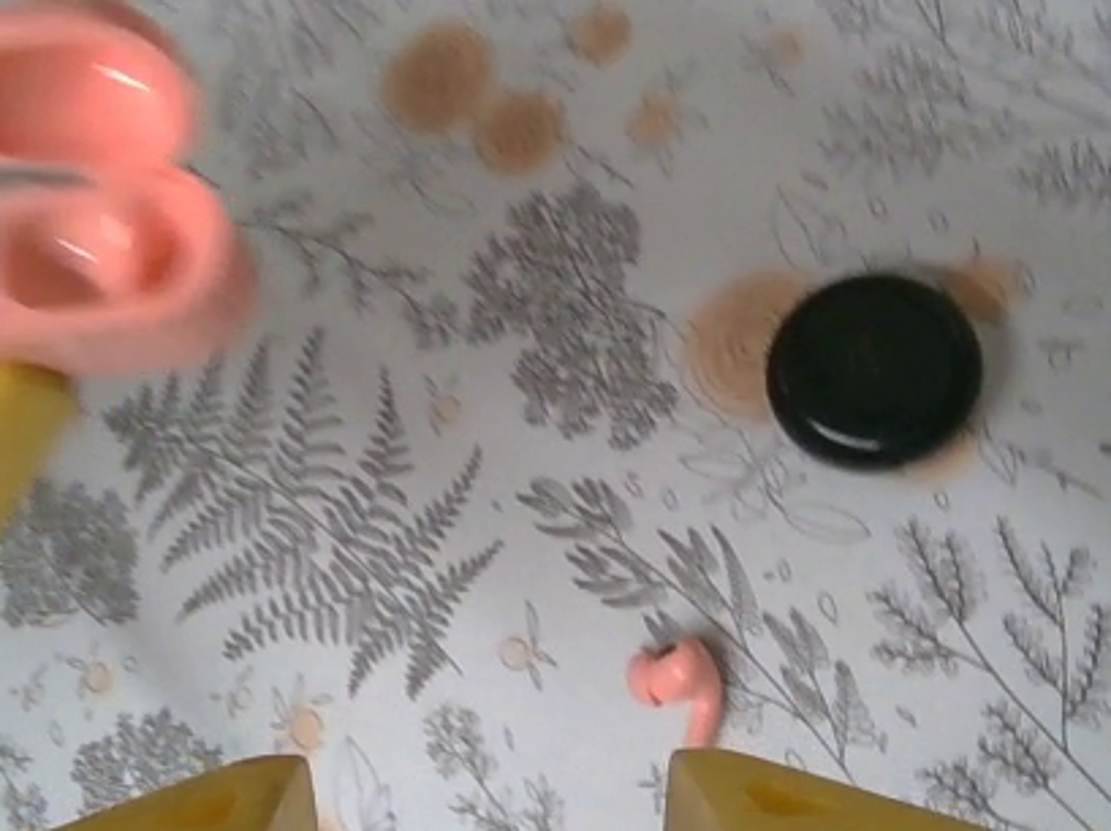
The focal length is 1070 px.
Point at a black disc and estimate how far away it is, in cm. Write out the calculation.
Position in the image: (876, 365)
Opposite edges: (767, 370), (981, 370)
Size in the image = 981 − 767 = 214 px
Real size ≈ 4.8 cm
Depth = focal length × real size / size in the image = 1070 × 4.8 / 214 = 24.0 cm
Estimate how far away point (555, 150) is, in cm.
32.4
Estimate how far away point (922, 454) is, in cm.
24.2
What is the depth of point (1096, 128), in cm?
26.0
